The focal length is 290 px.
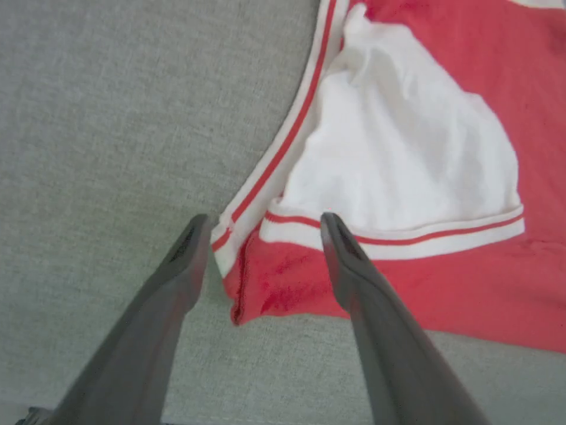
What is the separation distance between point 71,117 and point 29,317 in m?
0.085

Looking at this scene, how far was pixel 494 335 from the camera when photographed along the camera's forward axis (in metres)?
0.199

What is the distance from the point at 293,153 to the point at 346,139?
0.083ft

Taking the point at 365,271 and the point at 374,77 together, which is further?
the point at 374,77

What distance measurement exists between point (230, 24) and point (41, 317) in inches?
6.05

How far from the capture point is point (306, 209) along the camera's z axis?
0.129 m

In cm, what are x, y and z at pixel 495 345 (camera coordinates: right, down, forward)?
(14.3, 8.9, 20.4)

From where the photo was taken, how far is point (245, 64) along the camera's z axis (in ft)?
0.427

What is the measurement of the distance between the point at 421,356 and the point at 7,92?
160mm

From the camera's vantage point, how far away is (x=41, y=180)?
0.104 metres

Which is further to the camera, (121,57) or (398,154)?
(398,154)

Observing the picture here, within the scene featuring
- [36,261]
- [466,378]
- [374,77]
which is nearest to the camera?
[36,261]

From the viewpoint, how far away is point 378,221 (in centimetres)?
14.6

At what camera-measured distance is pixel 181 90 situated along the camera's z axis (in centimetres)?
12.1

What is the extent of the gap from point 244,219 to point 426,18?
0.491 feet

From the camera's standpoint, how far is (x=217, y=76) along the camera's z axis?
126mm

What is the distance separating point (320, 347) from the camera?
157mm

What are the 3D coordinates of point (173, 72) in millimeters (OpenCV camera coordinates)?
(-48, -61, 119)

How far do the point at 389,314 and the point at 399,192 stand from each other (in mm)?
92

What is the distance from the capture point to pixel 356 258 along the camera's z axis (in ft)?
0.278

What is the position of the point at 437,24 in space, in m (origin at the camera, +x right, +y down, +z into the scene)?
(0.087, -0.106, 0.163)

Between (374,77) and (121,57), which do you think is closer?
(121,57)

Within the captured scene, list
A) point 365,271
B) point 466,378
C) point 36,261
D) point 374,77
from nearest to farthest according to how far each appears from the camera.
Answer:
point 365,271 → point 36,261 → point 374,77 → point 466,378
